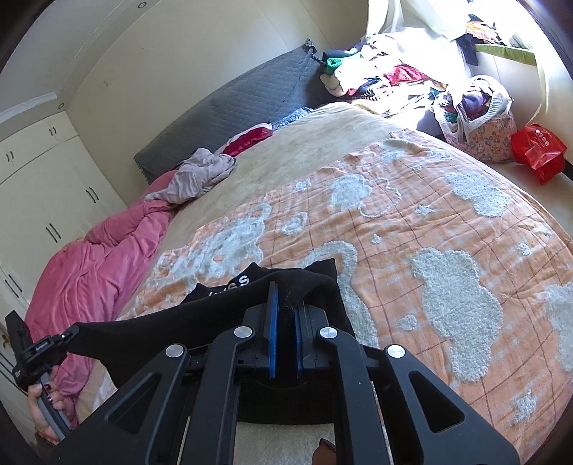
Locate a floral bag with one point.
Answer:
[476,122]

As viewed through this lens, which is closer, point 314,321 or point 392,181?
point 314,321

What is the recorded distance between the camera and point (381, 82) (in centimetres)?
111.6

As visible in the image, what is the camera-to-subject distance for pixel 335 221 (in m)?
0.39

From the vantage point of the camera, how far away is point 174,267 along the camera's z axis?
0.58 m

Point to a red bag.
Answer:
(537, 150)

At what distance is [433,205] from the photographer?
0.29 m

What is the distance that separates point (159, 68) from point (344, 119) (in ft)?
7.09

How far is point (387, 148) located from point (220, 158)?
974 millimetres

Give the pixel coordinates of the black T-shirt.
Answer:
(201, 322)

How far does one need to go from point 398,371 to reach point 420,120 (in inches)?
64.24

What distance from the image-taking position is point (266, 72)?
5.223 ft

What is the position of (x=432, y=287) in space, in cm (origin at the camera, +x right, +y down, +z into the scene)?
(17.0, 6.1, 20.6)

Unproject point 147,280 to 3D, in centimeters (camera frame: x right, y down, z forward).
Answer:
(-43.5, 14.7, 58.9)

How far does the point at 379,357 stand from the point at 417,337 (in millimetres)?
161

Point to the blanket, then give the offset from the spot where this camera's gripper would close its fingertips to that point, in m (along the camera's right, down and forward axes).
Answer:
[430,233], offset (0.205, -0.039, 0.134)

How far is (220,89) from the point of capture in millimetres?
1737

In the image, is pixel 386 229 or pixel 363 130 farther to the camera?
pixel 363 130

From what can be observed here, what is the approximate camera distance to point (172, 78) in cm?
166.5

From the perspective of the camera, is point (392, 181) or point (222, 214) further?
point (222, 214)

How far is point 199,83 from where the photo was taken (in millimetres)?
1738
